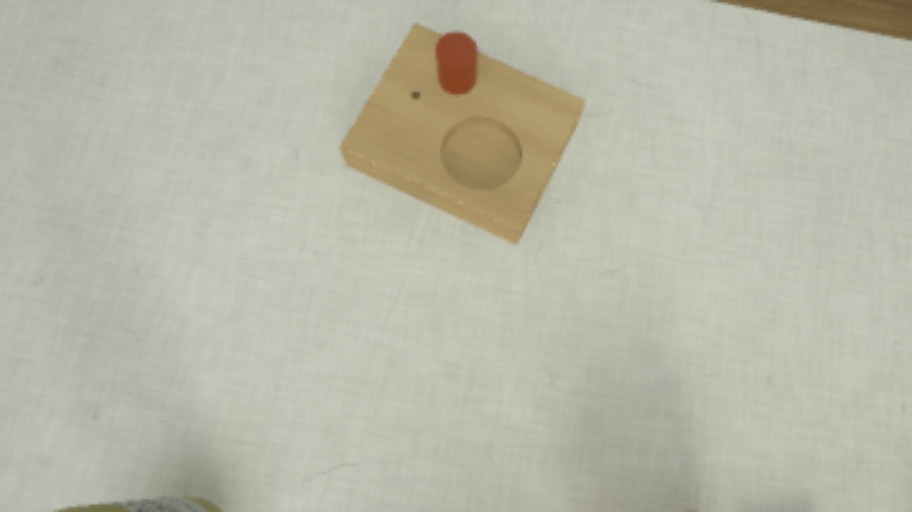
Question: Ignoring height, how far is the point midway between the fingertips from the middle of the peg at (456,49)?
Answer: ~0.213 m

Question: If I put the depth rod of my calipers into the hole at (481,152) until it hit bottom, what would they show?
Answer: ~0.009 m

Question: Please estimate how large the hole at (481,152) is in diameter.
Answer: ~0.040 m

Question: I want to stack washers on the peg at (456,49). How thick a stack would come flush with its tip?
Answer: ~0.022 m

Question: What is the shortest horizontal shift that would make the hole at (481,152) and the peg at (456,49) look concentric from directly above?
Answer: ~0.044 m

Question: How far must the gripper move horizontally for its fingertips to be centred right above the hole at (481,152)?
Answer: ~0.170 m

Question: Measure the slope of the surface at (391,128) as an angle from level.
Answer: ~0 degrees

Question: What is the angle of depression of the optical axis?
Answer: ~71 degrees

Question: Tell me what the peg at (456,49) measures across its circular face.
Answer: ~0.020 m

